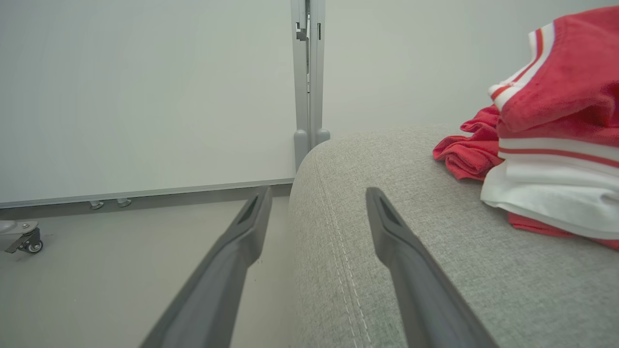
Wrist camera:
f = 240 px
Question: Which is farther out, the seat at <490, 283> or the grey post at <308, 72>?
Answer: The grey post is further.

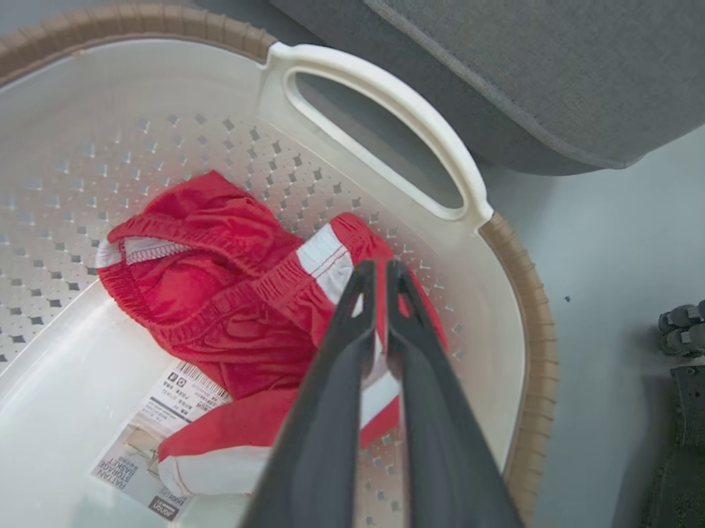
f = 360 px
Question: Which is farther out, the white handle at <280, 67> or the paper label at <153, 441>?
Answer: The paper label is further.

